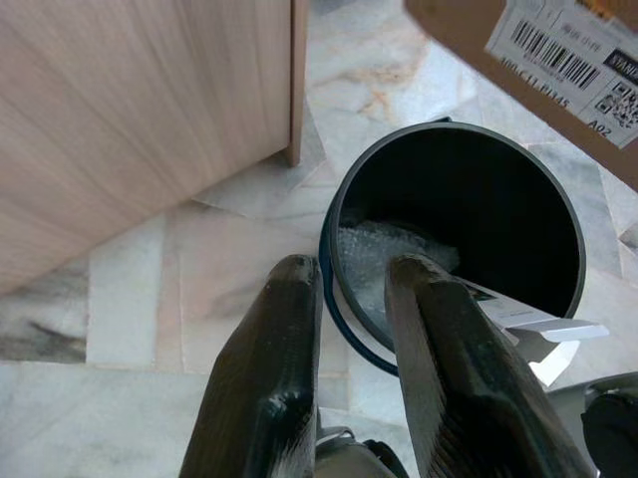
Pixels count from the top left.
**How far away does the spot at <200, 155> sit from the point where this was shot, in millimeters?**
The spot at <200, 155> sits about 545 mm away.

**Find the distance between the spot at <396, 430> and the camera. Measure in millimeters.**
Estimated at 668 mm.

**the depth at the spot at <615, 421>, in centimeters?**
31.9 cm from the camera.

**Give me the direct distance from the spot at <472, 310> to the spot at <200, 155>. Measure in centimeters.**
Somewhere around 52.8 cm.

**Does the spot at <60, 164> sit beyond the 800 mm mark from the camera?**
Nope.

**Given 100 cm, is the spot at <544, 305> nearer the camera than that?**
Yep.

